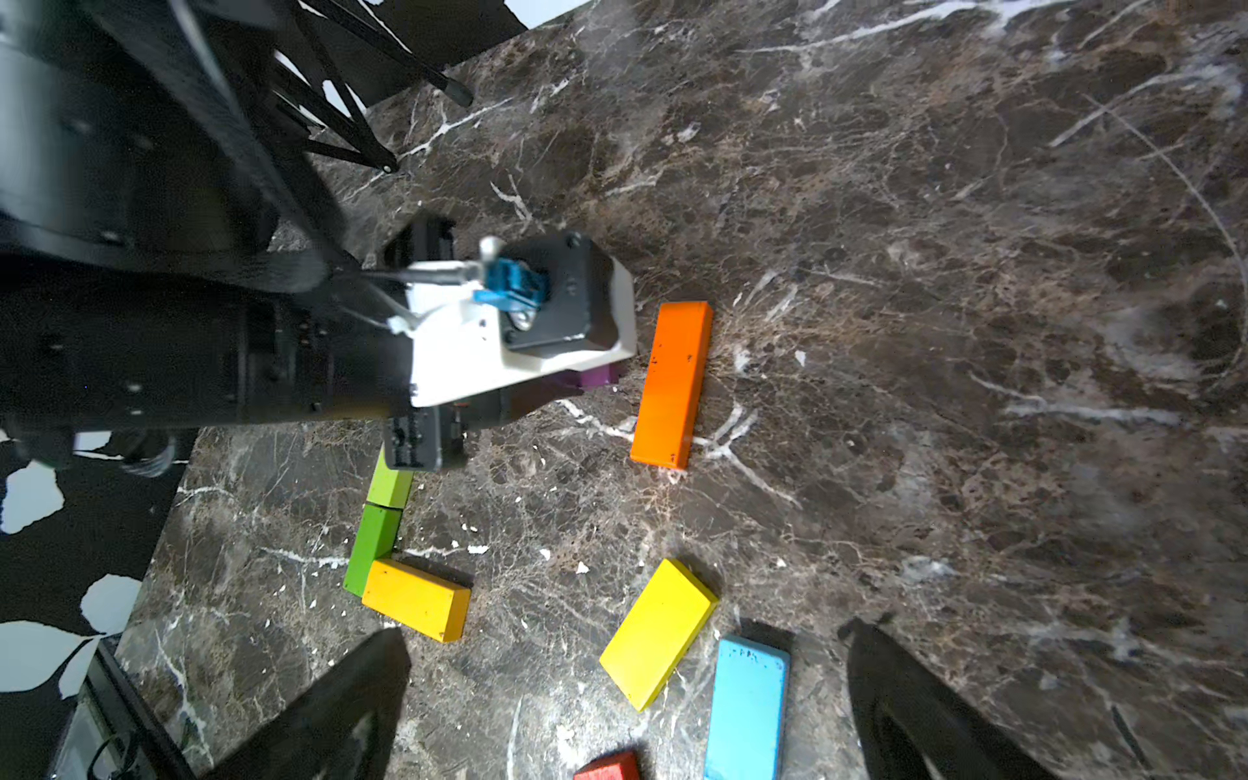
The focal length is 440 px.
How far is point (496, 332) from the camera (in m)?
0.134
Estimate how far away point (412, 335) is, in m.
0.173
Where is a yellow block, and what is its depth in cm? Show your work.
Position in the image: (673, 608)
Opposite edges: (620, 688), (694, 576)
Apparent span = √((694 - 620)² + (688 - 576)²) = 134 px
Physical span ≈ 6.3 cm
Depth = focal length · physical span / apparent span = 440 · 6.3 / 134 = 20.7 cm
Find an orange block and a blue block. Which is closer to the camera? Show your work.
Orange block: pixel (682, 334), depth ≈ 24.7 cm
Blue block: pixel (751, 670), depth ≈ 18.8 cm
Depths: 18.8 < 24.7
Closer: blue block
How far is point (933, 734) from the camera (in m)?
0.067
